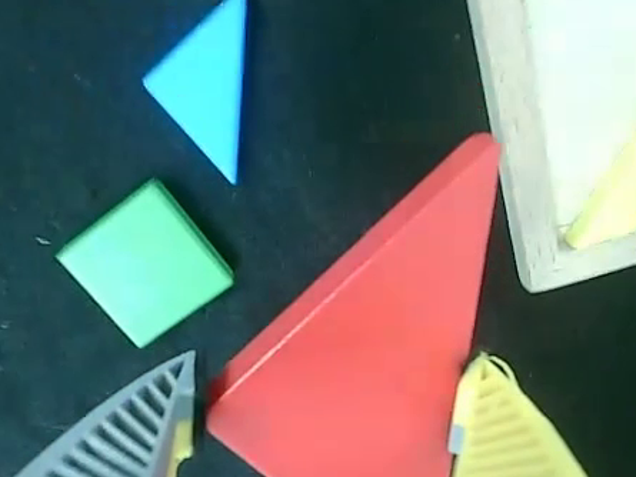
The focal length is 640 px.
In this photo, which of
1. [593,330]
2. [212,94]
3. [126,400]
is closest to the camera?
[126,400]

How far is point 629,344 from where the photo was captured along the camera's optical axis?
199 mm

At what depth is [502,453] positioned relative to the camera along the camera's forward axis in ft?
0.33

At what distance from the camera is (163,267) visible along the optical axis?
0.18 m

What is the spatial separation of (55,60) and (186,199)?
48 mm

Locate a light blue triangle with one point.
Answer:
(209, 80)

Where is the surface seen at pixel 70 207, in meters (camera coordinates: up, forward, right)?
(0.009, 0.178, -0.069)

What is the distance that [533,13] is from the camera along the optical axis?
0.17m

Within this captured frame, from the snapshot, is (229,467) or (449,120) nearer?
(449,120)

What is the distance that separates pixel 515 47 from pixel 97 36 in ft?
0.34

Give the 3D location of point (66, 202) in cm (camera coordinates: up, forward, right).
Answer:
(1.0, 17.7, -7.0)

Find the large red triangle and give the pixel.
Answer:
(369, 394)

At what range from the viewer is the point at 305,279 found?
188 millimetres

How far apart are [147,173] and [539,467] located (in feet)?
0.40

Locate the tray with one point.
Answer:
(508,152)

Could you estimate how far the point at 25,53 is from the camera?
164 mm

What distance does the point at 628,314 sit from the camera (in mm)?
196

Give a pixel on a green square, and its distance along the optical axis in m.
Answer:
[143, 260], 0.174 m

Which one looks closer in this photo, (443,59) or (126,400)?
(126,400)

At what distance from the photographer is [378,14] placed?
16.6 cm

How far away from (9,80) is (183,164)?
4.9 centimetres
